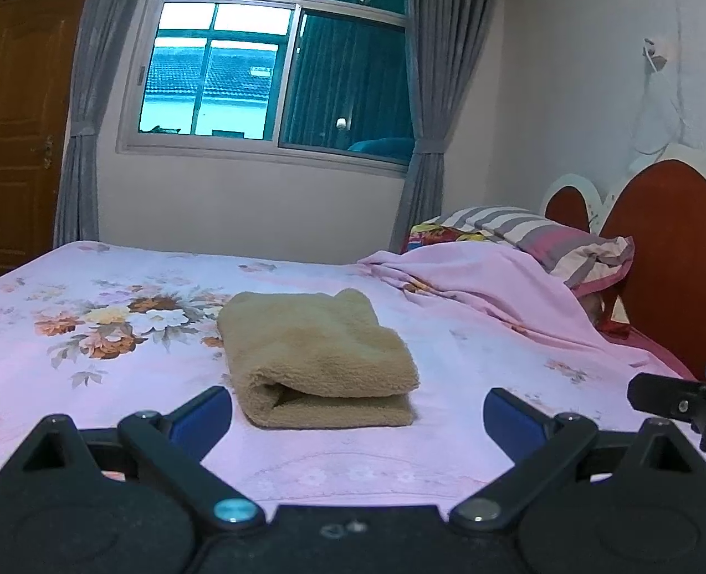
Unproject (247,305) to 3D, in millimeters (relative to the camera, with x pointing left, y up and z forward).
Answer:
(174, -31, 675)

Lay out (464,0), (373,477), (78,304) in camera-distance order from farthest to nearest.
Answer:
(464,0)
(78,304)
(373,477)

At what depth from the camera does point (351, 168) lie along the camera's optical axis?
6.920 feet

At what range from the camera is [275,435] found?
486mm

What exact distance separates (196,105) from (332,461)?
2.065m

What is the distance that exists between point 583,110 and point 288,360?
1594mm

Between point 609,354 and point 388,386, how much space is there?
727mm

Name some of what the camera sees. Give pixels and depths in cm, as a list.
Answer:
- bed [37,361]: 52.1 cm

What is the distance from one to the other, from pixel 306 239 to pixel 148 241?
829mm

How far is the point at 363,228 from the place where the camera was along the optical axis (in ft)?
7.146

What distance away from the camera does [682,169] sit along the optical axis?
881 millimetres

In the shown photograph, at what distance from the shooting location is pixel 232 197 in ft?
6.591

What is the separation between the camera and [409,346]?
0.819 m

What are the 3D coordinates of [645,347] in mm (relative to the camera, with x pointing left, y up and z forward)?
(-854, -171, 986)

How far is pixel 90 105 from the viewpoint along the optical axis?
1628mm

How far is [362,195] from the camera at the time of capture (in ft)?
7.028

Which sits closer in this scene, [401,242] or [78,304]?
[78,304]

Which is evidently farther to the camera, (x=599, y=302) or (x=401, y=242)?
(x=401, y=242)
